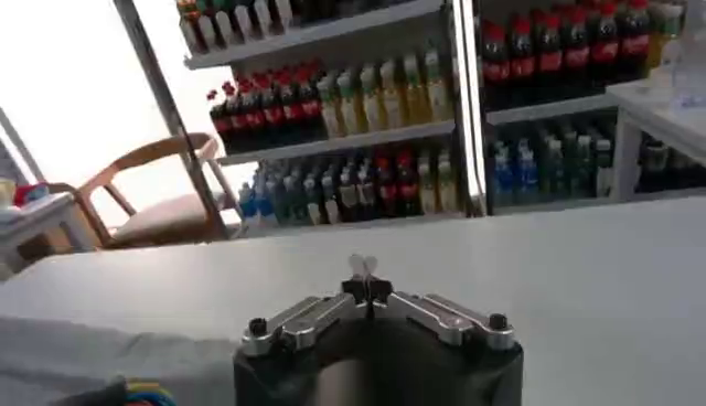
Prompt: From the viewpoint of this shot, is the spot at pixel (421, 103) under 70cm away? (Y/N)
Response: N

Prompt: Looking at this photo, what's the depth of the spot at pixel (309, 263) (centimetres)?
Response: approx. 49.1cm

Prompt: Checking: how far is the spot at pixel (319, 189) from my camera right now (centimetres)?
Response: approx. 139.1cm

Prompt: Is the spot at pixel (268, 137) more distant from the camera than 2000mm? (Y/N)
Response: N

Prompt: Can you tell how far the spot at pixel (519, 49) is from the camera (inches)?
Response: approx. 41.5in

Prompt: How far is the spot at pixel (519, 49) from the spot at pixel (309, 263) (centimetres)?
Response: approx. 94.4cm

